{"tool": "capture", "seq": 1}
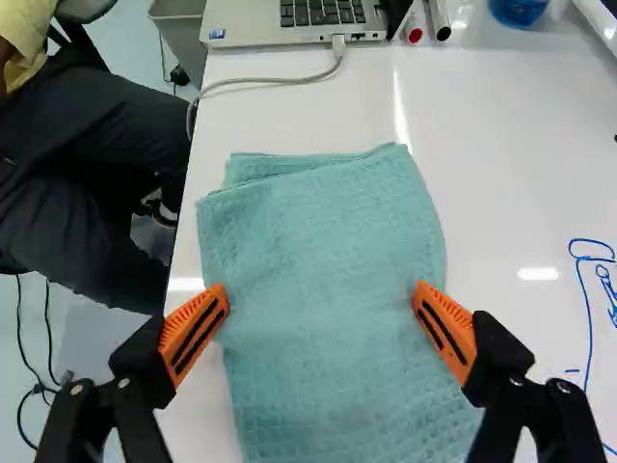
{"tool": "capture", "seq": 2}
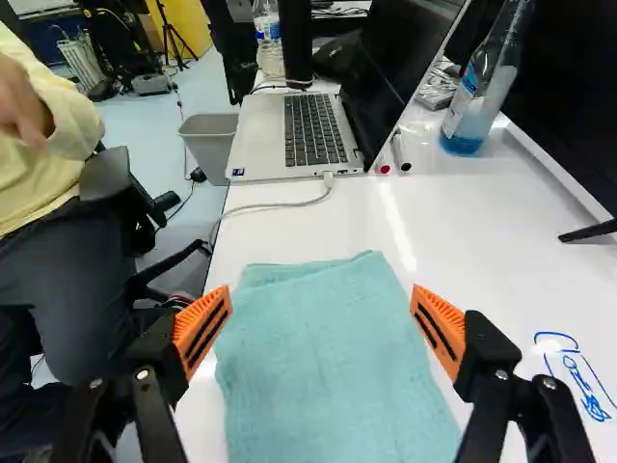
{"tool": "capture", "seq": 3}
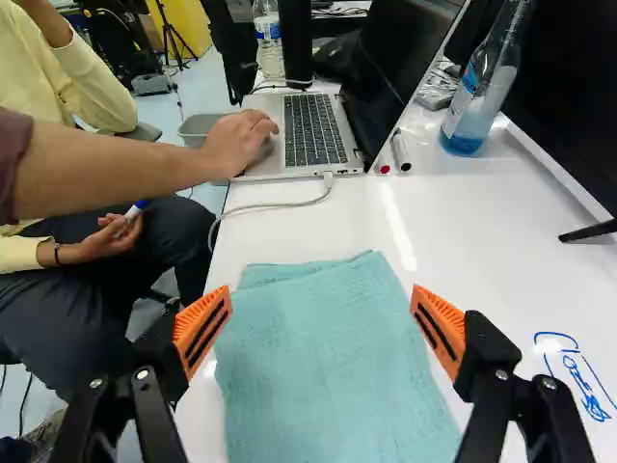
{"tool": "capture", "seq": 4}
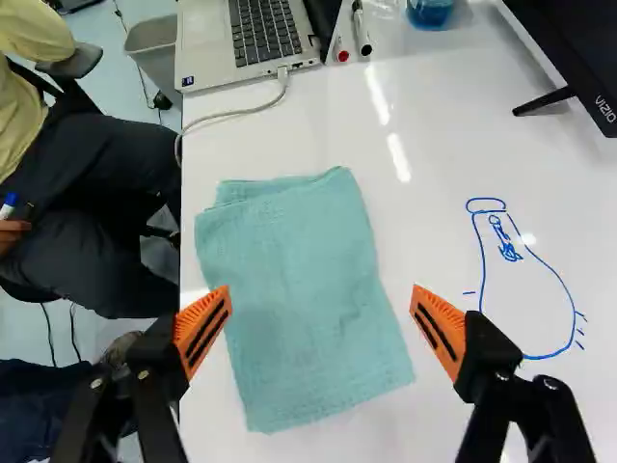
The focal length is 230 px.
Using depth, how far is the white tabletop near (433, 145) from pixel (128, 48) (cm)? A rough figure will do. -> 154 centimetres
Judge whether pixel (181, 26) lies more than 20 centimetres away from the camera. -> yes
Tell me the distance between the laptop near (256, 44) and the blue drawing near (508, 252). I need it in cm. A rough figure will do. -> 45 centimetres
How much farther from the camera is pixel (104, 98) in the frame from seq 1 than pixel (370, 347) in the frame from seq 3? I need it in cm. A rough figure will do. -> 23 centimetres
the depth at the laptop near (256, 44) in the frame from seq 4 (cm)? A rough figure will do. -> 36 centimetres
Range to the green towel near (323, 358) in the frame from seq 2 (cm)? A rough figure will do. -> 20 centimetres
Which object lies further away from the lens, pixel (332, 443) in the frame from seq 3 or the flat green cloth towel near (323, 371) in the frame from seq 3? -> the flat green cloth towel near (323, 371) in the frame from seq 3
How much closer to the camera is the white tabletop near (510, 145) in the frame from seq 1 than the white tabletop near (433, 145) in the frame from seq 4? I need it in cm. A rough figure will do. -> 6 centimetres
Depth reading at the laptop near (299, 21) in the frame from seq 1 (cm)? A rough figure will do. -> 28 centimetres
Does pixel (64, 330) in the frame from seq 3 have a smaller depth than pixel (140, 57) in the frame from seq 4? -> yes
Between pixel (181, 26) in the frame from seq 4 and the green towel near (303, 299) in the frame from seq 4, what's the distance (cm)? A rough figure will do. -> 51 centimetres
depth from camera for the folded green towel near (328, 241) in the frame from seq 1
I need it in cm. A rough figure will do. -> 18 centimetres
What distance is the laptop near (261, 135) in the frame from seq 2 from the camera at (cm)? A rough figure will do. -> 43 centimetres
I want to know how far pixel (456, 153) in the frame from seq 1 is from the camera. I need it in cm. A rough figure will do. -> 22 centimetres
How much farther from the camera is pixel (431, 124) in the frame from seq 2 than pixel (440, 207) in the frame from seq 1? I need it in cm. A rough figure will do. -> 27 centimetres
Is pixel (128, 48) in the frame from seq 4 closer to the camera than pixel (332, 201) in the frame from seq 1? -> no
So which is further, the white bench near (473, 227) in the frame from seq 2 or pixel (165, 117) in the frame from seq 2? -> pixel (165, 117) in the frame from seq 2
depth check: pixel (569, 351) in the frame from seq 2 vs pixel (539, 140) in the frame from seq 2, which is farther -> pixel (539, 140) in the frame from seq 2
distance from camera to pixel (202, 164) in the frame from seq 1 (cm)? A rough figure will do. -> 22 centimetres
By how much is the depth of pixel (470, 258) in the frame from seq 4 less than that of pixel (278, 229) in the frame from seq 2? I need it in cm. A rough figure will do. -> 6 centimetres
